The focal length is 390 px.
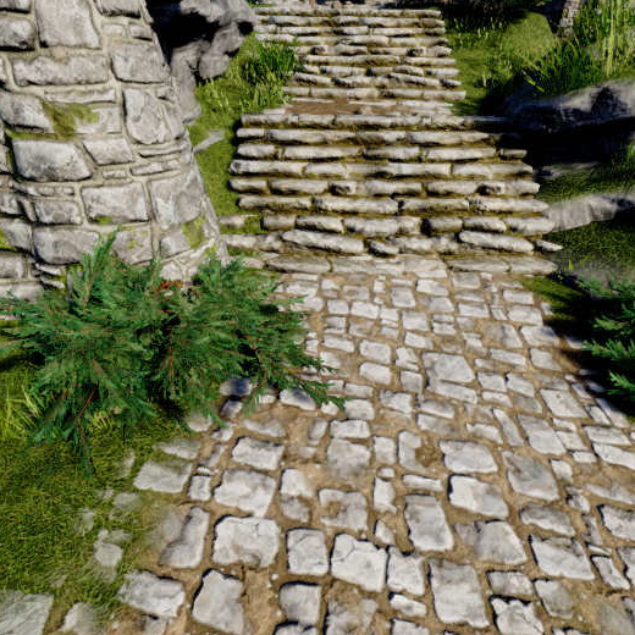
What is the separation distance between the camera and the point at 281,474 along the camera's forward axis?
3025 mm

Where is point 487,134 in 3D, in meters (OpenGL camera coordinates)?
(2.87, 3.11, -6.57)

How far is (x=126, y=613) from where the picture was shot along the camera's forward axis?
222 centimetres

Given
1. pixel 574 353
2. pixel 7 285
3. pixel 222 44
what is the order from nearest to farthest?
1. pixel 7 285
2. pixel 574 353
3. pixel 222 44

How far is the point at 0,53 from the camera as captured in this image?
2.92 m

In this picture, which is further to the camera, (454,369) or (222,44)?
(222,44)

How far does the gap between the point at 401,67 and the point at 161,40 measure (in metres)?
5.01

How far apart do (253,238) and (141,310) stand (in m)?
2.94

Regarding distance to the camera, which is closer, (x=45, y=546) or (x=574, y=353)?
(x=45, y=546)

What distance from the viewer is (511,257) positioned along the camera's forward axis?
18.8 feet

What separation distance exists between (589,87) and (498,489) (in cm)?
604

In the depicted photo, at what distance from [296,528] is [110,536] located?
1185 mm

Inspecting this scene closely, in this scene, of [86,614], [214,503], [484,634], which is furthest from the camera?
[214,503]

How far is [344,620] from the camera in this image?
235 cm

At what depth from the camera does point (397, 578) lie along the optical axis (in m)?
2.57

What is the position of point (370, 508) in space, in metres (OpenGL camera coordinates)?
(0.37, -1.34, -2.90)

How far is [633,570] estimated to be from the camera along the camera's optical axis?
2811 mm

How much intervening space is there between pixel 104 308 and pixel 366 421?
91.4 inches

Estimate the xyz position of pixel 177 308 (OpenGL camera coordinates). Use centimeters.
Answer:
(-108, 8, -296)

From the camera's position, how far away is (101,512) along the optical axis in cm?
263

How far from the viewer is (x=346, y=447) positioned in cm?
329

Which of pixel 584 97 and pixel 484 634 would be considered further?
pixel 584 97

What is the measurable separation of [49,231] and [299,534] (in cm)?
331
